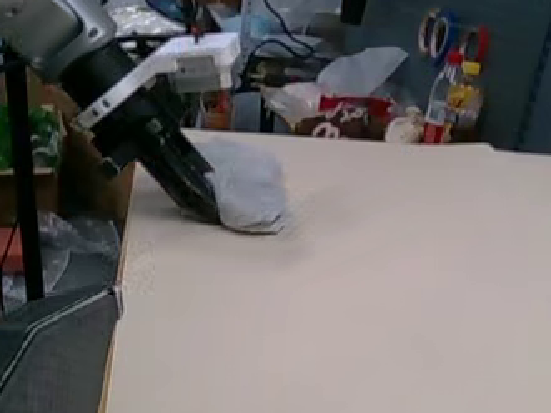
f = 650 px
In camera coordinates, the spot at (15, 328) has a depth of 0.08 m.
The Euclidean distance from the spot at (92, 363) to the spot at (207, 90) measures 0.35 m.
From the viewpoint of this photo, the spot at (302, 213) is 0.50 m away.
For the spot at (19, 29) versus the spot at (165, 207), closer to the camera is the spot at (19, 29).
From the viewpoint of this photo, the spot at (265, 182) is 0.47 m away.
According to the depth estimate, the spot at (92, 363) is 0.09 m from the camera.
